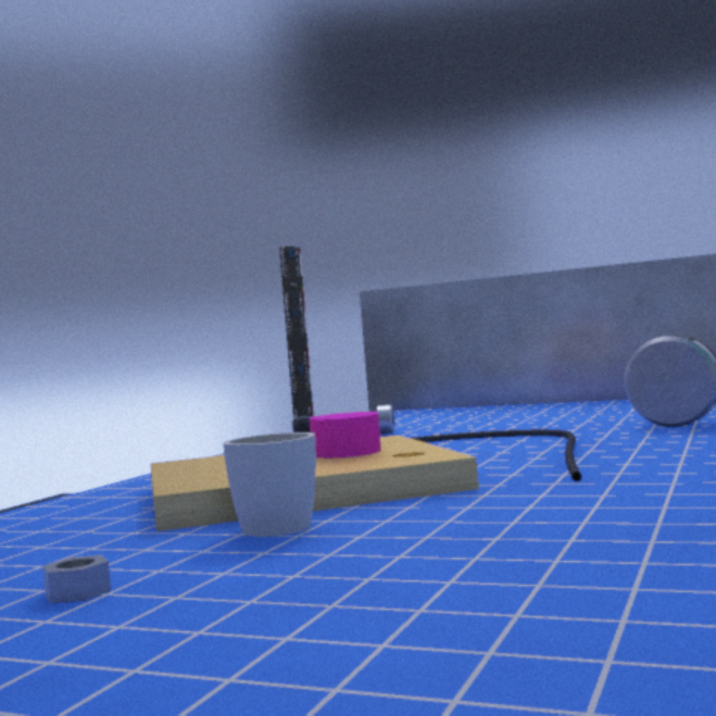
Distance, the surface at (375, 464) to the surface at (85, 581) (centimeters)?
22.9
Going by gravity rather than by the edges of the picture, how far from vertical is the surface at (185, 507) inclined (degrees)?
0
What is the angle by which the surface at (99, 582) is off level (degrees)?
90
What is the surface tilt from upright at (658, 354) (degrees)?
0
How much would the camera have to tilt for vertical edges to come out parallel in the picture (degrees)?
1
